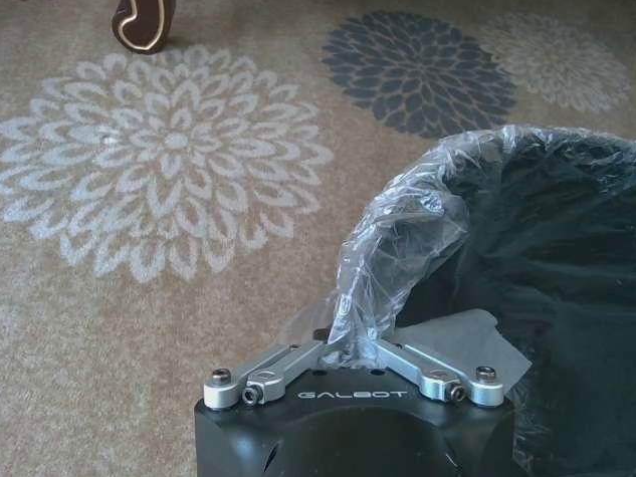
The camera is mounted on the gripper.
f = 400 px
Prompt: How far away does point <208, 216> sit from the point where this was shot? [cm] Tell me briefly.
Response: 51.8 cm from the camera.

Prompt: How far away does point <283, 26> sit from the point where this was shot? [cm] Tell me briefly.
Response: 75.4 cm from the camera.

Prompt: How far away does point <121, 226> sit from the point where this was shot? [cm] Tell me briefly.
Response: 49.0 cm from the camera.

